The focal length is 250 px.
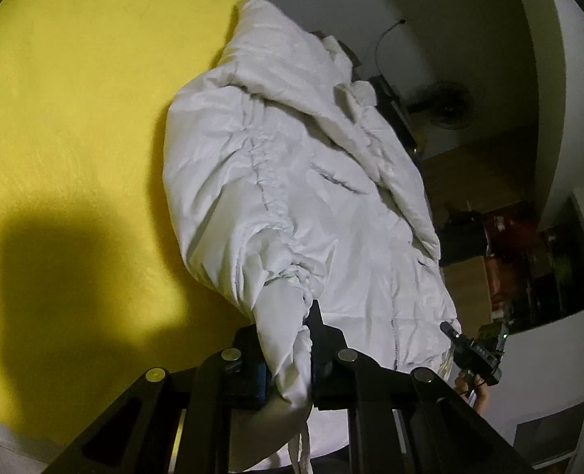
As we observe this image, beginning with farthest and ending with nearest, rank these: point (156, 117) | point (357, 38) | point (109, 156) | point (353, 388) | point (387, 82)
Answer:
point (387, 82), point (357, 38), point (156, 117), point (109, 156), point (353, 388)

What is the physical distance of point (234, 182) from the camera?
0.453ft

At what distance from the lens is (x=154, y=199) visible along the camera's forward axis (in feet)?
0.426

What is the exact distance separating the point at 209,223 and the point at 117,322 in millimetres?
70

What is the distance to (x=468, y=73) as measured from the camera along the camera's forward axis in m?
1.308

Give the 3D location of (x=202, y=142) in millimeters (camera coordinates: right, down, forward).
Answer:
(-54, -57, 136)

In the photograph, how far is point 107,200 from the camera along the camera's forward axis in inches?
4.18

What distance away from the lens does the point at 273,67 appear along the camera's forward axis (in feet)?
0.673

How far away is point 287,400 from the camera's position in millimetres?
75

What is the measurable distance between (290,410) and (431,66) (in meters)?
2.159

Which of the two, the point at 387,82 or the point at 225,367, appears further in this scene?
the point at 387,82

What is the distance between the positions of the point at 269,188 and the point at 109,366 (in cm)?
13.7

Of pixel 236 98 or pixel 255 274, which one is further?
pixel 236 98

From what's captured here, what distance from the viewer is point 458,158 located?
1995mm

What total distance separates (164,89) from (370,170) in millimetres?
260

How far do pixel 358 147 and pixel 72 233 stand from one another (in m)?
0.289

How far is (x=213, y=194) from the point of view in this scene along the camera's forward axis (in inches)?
5.09

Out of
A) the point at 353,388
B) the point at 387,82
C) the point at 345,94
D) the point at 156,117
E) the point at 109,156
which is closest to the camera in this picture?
the point at 353,388

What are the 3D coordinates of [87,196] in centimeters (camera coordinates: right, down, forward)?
(-10.5, -2.2, 9.7)

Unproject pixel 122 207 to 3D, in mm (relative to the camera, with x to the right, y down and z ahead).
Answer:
(-91, -16, 113)

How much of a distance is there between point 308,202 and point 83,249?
0.512 feet

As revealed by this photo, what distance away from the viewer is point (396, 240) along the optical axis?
1.221 ft
